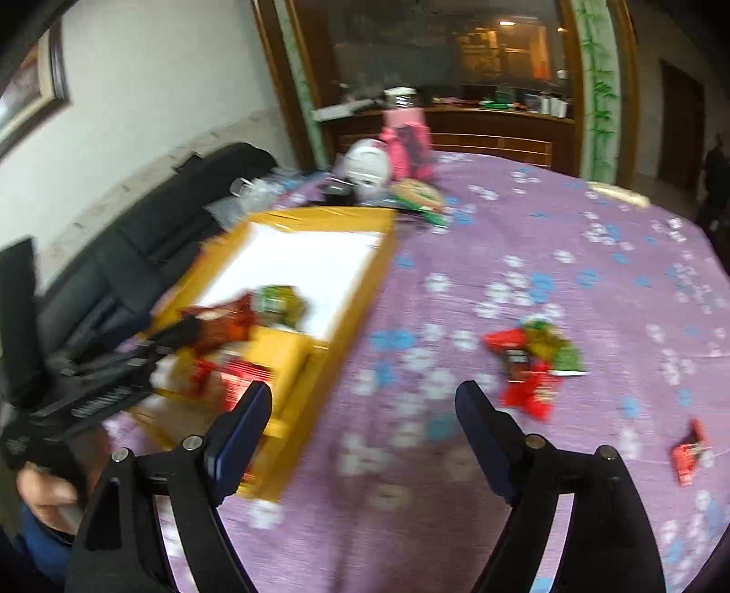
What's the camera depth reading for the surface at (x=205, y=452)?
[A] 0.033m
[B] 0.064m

[B]

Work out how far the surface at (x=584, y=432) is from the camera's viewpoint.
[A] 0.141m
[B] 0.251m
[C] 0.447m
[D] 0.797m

[A]

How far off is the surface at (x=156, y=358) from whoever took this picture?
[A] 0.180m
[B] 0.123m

[B]

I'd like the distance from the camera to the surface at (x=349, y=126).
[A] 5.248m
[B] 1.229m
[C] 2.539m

[B]

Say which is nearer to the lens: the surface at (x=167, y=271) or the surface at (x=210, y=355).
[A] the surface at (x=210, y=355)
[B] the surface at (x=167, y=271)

[A]

